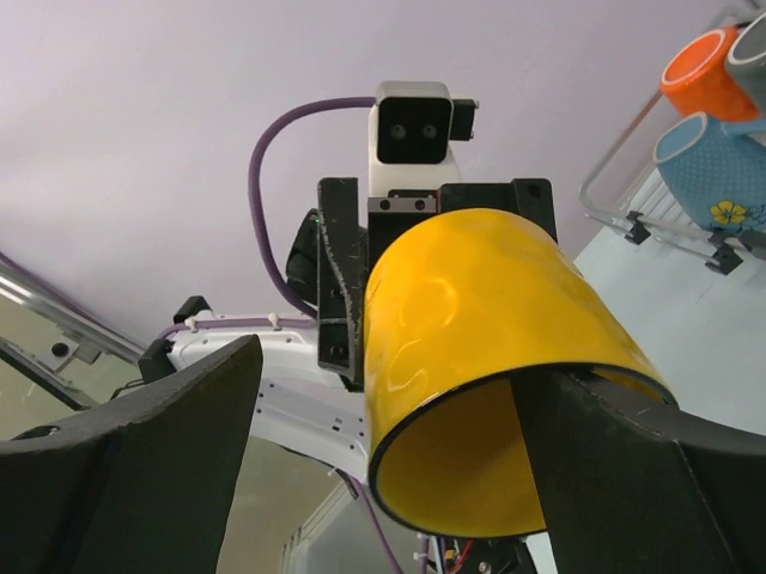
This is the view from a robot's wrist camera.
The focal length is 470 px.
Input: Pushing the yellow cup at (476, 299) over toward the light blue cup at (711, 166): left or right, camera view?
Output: Right.
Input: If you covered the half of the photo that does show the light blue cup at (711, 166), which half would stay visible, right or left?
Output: Left.
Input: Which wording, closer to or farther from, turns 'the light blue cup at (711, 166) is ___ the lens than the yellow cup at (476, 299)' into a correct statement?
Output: Farther from.
